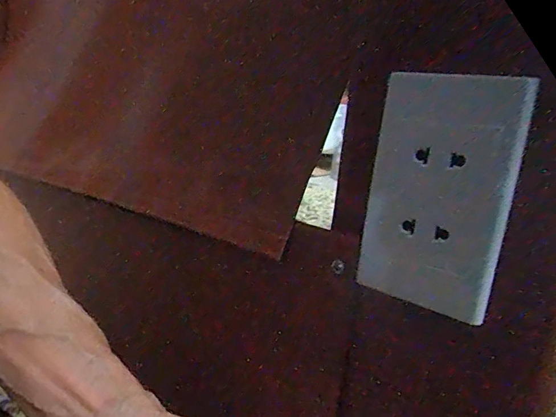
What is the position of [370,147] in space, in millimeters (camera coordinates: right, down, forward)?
(54, -35, 243)

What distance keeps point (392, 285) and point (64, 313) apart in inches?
8.37

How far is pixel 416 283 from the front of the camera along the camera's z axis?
22.6 cm

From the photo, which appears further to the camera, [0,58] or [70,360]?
[0,58]

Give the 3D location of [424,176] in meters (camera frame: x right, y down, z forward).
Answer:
(0.078, -0.017, 0.223)

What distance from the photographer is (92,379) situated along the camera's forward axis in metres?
0.263

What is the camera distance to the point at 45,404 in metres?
0.252

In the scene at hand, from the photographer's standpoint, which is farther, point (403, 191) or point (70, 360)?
point (70, 360)

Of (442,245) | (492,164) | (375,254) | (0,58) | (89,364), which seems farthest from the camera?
(0,58)

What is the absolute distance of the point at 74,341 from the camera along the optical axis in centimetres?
27.0

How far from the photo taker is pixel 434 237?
0.220 metres

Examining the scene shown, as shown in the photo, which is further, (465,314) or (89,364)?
(89,364)

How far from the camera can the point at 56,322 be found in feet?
0.891

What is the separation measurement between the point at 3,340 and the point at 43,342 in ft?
0.076

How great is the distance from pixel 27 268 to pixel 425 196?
0.260 m

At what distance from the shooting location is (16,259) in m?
0.280

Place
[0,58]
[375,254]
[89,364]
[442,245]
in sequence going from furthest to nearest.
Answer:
[0,58], [89,364], [375,254], [442,245]

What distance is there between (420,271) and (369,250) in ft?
0.101

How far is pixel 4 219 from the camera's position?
0.295 meters

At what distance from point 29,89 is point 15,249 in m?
0.427

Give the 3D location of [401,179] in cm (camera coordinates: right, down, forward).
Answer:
(6.9, -1.6, 23.3)

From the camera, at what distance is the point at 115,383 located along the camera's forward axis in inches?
10.45

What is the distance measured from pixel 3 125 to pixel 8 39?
127 mm
